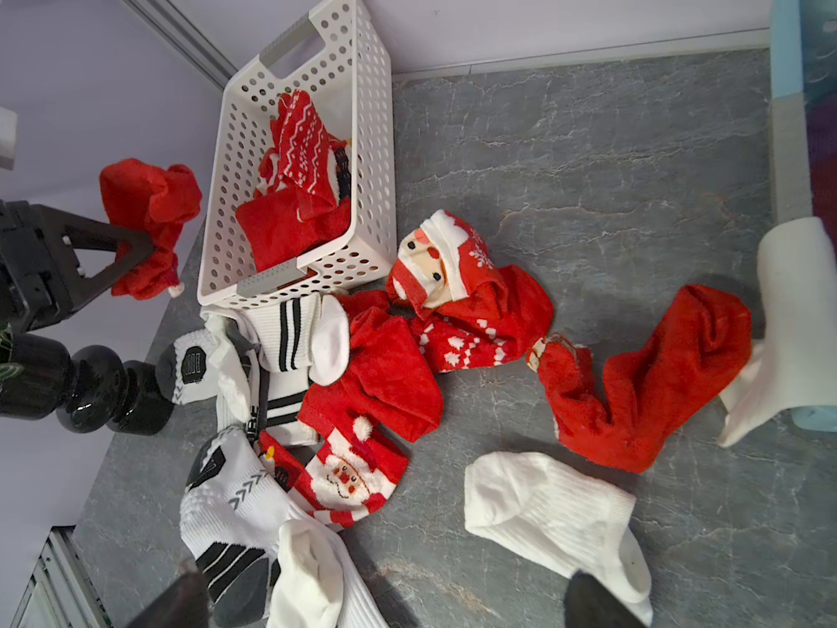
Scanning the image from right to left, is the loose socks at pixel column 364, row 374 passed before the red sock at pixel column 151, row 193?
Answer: yes
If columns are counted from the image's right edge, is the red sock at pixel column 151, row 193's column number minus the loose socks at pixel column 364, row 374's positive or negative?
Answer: positive
